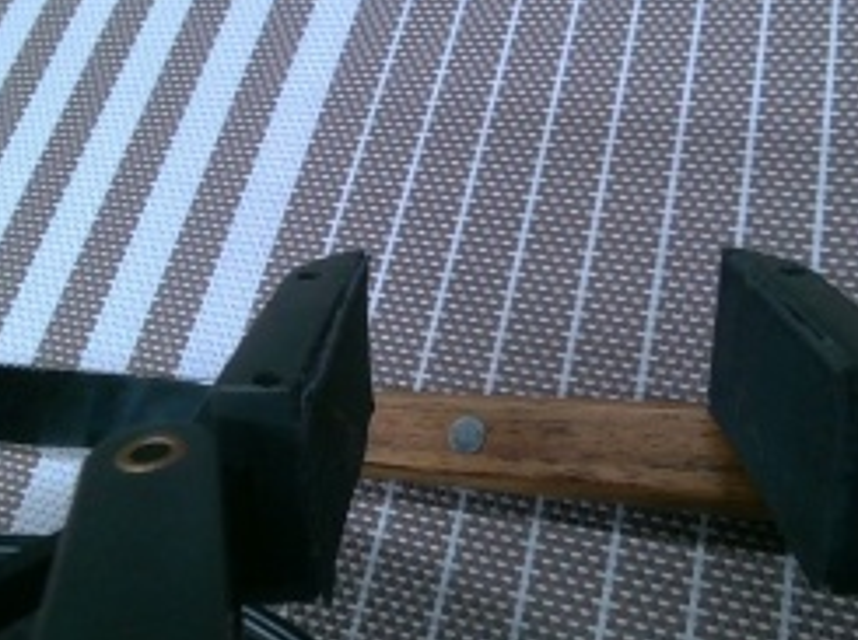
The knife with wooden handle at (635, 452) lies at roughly 0.115 metres from the camera.
